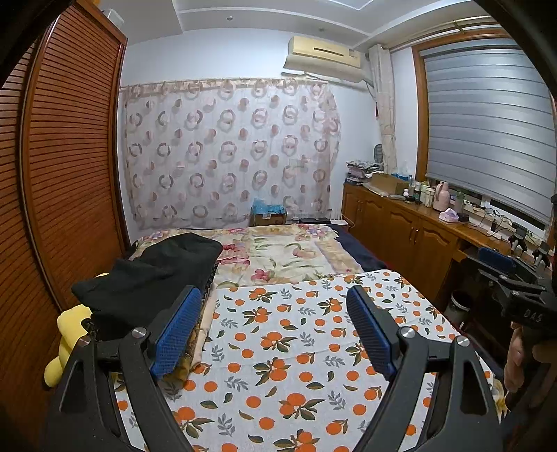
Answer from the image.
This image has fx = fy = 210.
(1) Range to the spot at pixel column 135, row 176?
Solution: 172.9 centimeters
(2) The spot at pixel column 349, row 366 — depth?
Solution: 28.1 centimeters
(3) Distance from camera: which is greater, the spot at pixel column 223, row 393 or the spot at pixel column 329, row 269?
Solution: the spot at pixel column 329, row 269
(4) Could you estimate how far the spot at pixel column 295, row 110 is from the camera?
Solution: 182.9 centimeters
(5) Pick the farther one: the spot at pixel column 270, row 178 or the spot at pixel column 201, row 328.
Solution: the spot at pixel column 270, row 178
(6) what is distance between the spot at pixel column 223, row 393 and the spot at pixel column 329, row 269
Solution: 81.8 centimeters
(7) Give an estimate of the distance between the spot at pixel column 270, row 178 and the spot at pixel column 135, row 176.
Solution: 135.0 centimeters
